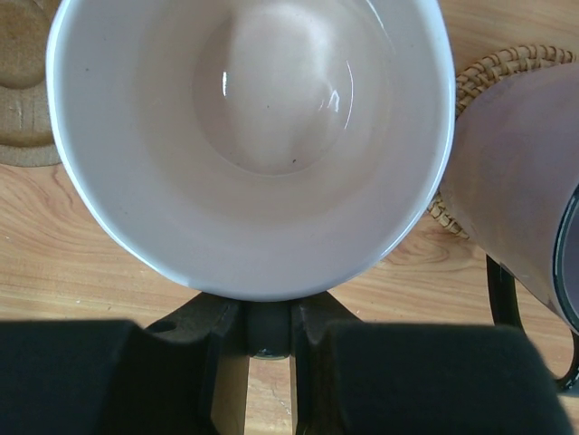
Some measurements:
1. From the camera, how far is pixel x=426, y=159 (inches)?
Pixel x=426, y=159 sits about 3.3 in away.
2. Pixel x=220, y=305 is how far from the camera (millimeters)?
Close to 88 mm.
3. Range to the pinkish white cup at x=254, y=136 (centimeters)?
I'd say 15.4 cm.
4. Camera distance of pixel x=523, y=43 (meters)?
0.159 m or so.
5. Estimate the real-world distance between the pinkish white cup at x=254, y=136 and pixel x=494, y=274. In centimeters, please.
Approximately 13.0 cm.
